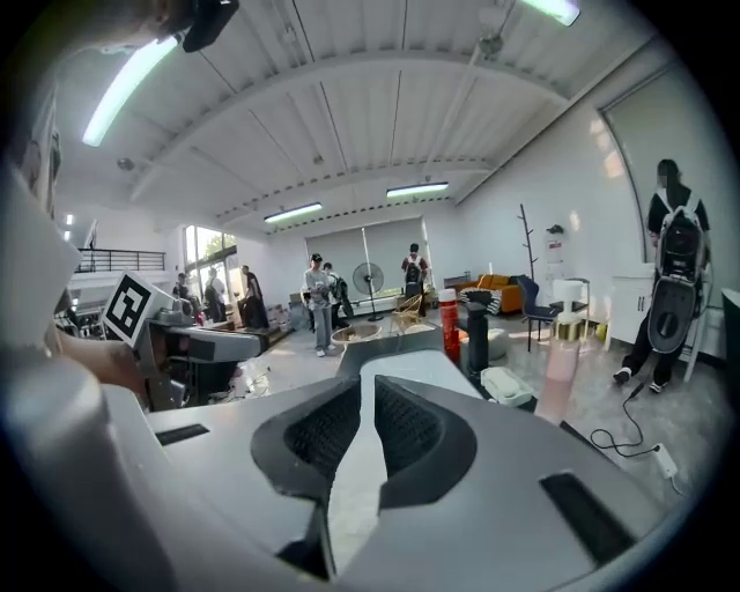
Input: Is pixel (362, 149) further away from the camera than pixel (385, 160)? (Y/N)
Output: N
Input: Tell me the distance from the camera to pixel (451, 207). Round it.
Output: 4.4 m
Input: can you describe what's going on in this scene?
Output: it's a fisheye view of a bright, white room with a ribbed ceiling, seen from behind a gripper with dark padded jaws. several people are standing around, and there's some furniture and a big fan toward the back. a few bottles stand on a surface just past the gripper.
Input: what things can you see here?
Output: there are people, bottles, a standing fan, an orange sofa, a blue chair, a coat rack, a black and white square marker, a power strip and ceiling lights.
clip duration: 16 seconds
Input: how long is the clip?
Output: the clip is 16 seconds long.
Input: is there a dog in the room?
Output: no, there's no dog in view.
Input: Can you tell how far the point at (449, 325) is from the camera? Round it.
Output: 0.6 m
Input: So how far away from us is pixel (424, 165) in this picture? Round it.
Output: 2.7 m
